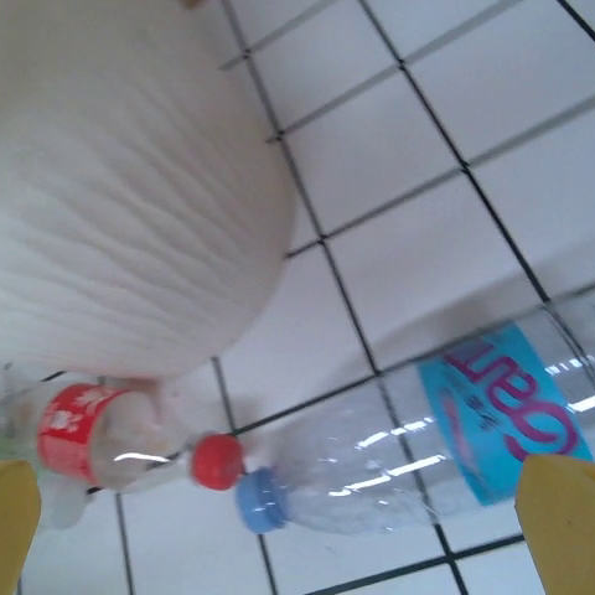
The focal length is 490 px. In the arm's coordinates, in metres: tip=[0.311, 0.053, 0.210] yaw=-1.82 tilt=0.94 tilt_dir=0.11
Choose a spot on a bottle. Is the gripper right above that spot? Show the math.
Bottle: at (402, 428)
Going straight down, the gripper lands at: (424, 495)
Gap right in the picture ~ -0.011 m
Gap up in the picture ~ 0.034 m
Picture right, in the arm's axes = (cos(yaw), sin(yaw)) = (cos(-1.82), sin(-1.82)) = (-0.247, -0.969)
Picture up, in the arm's axes = (-sin(yaw), cos(yaw)) = (0.969, -0.247)
Move = gap right * picture right + gap up * picture up = -0.011 * (-0.247, -0.969) + 0.034 * (0.969, -0.247) = (0.036, 0.002) m
Goal = tip + move = (0.311, 0.053) + (0.036, 0.002) = (0.347, 0.055) m
Length of the move = sqrt(0.036**2 + 0.002**2) = 0.036 m
Lined up (within 0.02 m)? 0.036 >= 0.02, so no
